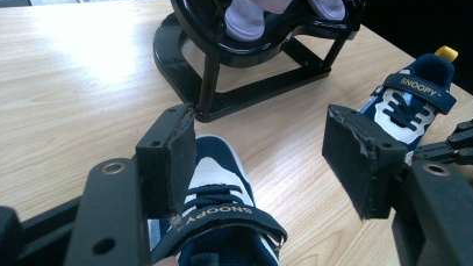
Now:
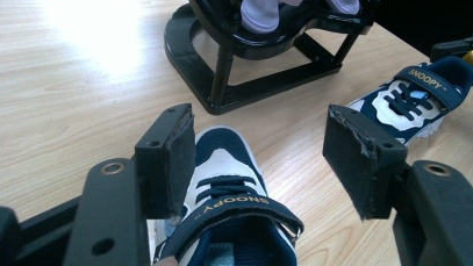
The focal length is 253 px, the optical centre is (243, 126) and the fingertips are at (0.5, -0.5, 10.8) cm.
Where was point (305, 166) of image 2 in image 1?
[294, 172]
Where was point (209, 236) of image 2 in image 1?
[191, 248]
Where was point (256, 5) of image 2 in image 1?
[241, 13]
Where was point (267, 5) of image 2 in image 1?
[252, 13]
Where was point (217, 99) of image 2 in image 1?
[206, 106]
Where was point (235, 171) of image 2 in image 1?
[221, 180]
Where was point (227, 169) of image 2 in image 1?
[213, 177]
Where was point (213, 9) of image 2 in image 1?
[198, 19]
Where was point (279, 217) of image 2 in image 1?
[262, 227]
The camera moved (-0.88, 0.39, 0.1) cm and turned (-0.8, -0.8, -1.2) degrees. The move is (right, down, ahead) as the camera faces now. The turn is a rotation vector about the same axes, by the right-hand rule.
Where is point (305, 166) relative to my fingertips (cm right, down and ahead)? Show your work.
Match in image 1: (294, 172)
Lens distortion: small
Without the rotation = (294, 172) rotated by (0.8, 0.8, 1.2) degrees = (297, 170)
Parallax in x = 297 - 305 = -8 px, too small to triangulate
Depth by eye: about 29.1 cm
Right of the camera = (x - centre x) * depth / focal length = (305 - 243) * 29.1 / 253 = 7.1 cm
Down from the camera = (y - centre y) * depth / focal length = (166 - 126) * 29.1 / 253 = 4.6 cm
Offset = (right, down, depth) - fingertips = (7.1, 4.6, 29.1) - (0.5, -0.5, 10.8) = (6.6, 5.1, 18.3) cm
Between the fingers? no
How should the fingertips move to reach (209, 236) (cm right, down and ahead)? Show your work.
Match in image 1: (191, 248)
Lens distortion: small
Without the rotation = (191, 248) rotated by (0.8, 0.8, 1.2) degrees = (193, 242)
Parallax in x = 193 - 209 = -16 px
Pixels from centre = 193 - 243 = -50 px
Depth = (focal length * move right - pixels from centre * move ahead) / parallax = (253 * (-0.88) - (-50) * 0.1) / (-16) = (-222.64 - (-5)) / (-16) = -217.64 / (-16) = 13.6 cm
Right of the camera = (x - centre x) * depth / focal length = (209 - 243) * 13.6 / 253 = -1.8 cm
Down from the camera = (y - centre y) * depth / focal length = (236 - 126) * 13.6 / 253 = 5.9 cm
Offset = (right, down, depth) - fingertips = (-1.8, 5.9, 13.6) - (0.5, -0.5, 10.8) = (-2.3, 6.4, 2.8) cm
Between the fingers? no
